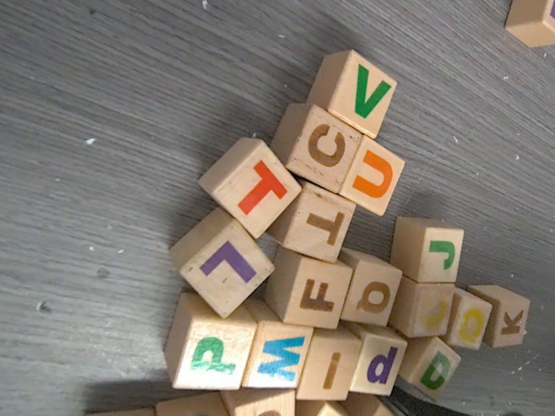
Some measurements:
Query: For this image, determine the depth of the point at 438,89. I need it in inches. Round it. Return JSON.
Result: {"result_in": 10}
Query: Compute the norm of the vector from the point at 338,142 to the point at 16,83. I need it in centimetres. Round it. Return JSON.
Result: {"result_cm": 13}
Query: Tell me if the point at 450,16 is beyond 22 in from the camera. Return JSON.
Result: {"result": false}
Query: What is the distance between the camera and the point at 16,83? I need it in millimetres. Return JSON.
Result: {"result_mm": 177}
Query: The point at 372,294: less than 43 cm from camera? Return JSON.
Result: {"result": true}
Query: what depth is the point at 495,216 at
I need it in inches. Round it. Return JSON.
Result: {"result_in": 11}
